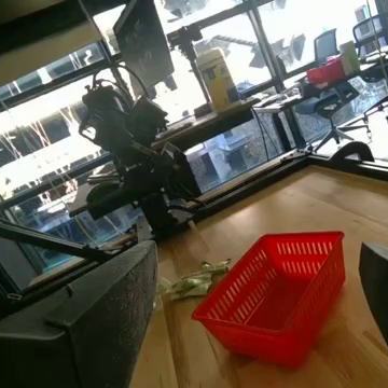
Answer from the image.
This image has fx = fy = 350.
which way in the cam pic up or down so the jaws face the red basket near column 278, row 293 down
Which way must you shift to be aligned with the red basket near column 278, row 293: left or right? right
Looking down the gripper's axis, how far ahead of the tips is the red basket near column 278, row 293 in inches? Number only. 9.8
